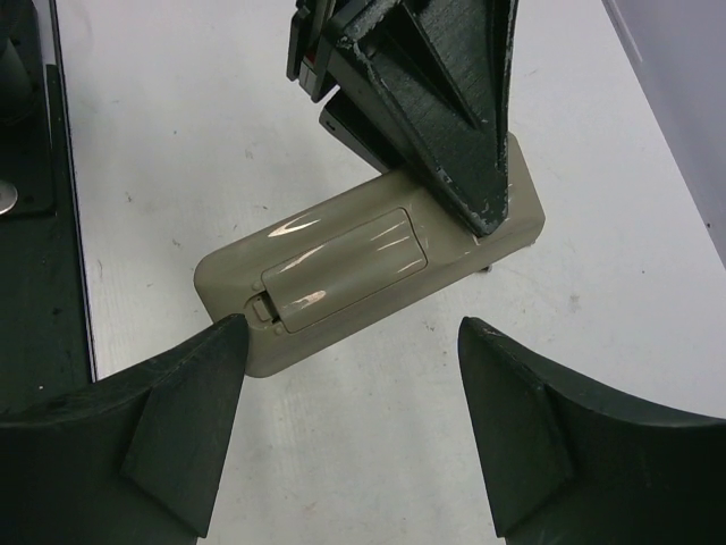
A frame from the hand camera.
the remote control seen at x=363, y=274 range from camera = 6.1 in.
nearer the camera, the spot at pixel x=227, y=365 or the spot at pixel x=62, y=231 = The spot at pixel x=227, y=365.
camera-to-spot at pixel x=303, y=377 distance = 13.9 in.
depth reading for the spot at pixel x=450, y=379 = 15.5 in.
the spot at pixel x=269, y=25 camera depth = 17.8 in.
